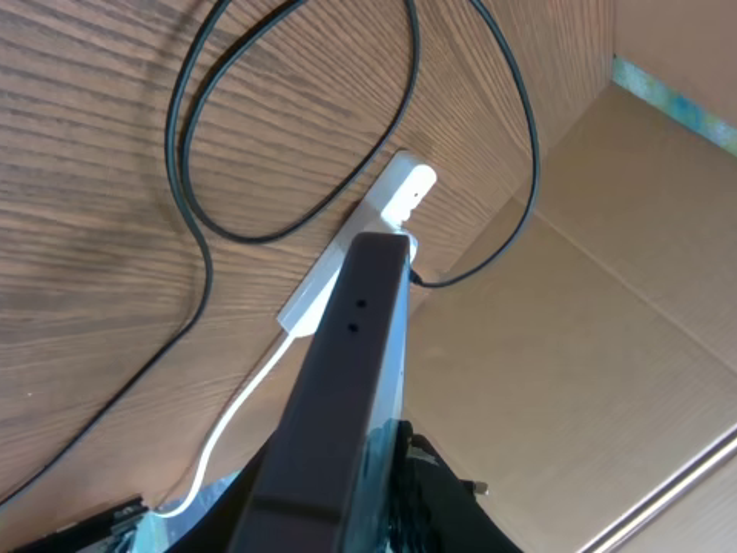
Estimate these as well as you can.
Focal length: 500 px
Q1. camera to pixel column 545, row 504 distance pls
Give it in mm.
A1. 746 mm

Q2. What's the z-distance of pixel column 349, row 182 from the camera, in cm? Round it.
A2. 41 cm

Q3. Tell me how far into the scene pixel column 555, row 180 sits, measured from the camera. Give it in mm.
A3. 758 mm

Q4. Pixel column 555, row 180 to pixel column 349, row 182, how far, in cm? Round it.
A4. 46 cm

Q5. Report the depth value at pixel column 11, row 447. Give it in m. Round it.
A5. 0.34 m

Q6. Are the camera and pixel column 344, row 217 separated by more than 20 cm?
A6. Yes

